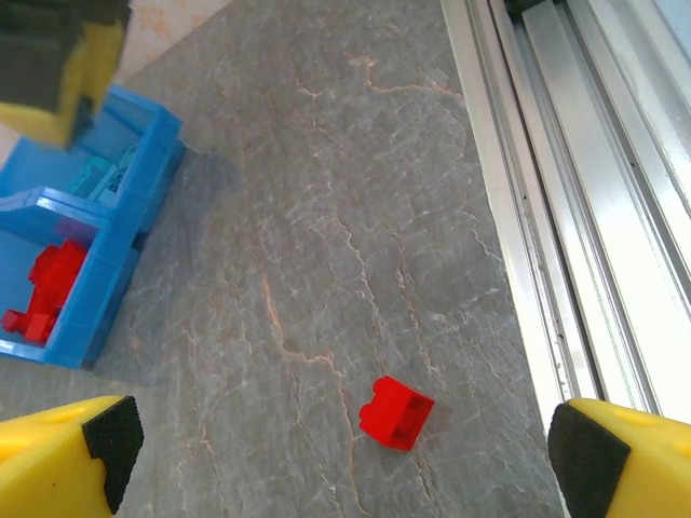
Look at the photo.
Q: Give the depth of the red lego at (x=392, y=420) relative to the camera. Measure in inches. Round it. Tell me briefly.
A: The z-distance from the camera to the red lego at (x=392, y=420) is 9 in.
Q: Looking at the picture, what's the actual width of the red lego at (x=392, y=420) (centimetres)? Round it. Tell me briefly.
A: The red lego at (x=392, y=420) measures 3 cm across.
